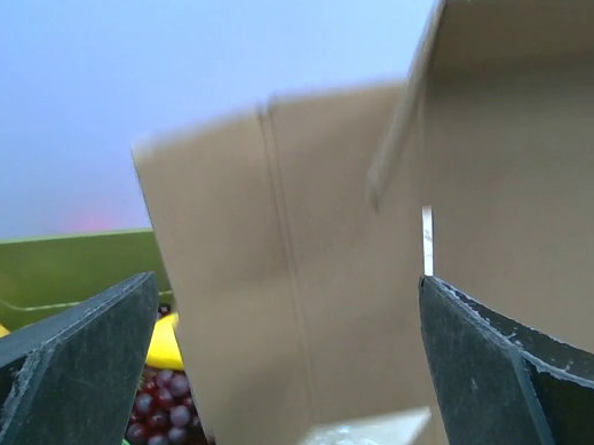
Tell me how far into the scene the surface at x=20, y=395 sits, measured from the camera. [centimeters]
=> About 7.9 centimeters.
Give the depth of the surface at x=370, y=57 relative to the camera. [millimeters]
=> About 718 millimeters.
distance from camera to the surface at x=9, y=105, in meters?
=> About 0.499 meters.
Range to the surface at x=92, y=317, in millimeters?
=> About 105 millimeters.
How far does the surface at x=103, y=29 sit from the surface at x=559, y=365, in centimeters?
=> About 54.9 centimeters.
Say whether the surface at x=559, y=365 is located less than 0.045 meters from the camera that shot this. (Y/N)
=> N.
